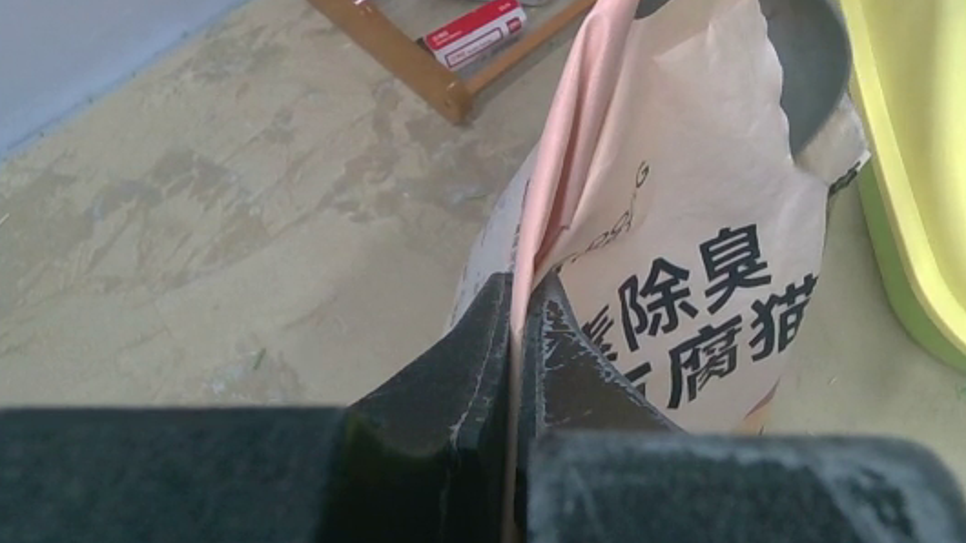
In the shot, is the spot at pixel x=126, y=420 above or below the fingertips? below
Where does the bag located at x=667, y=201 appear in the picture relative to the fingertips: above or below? above
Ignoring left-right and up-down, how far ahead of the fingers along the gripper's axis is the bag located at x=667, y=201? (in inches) 1.4in
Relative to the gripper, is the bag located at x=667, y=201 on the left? no
